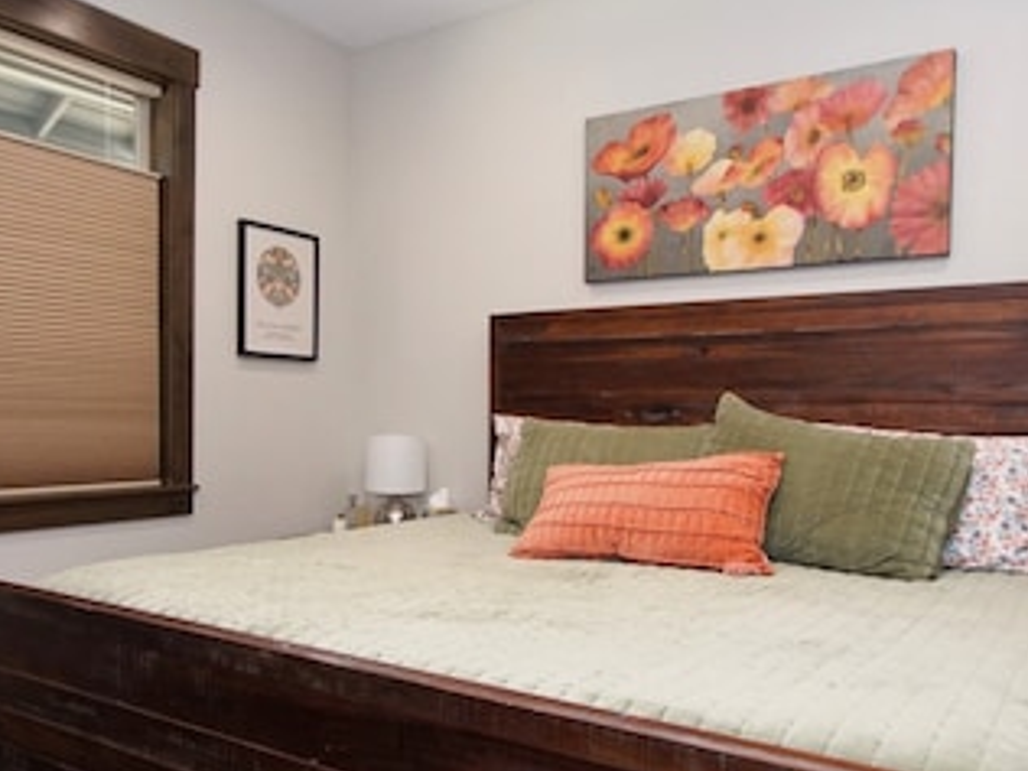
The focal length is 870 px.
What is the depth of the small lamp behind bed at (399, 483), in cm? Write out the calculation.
Edges: (395, 432), (395, 523)
Actual size ~ 36.3 cm
Size in the image = 523 - 432 = 91 px
Distance from the camera = focal length * actual size / size in the image = 870 * 36.3 / 91 = 347.0 cm
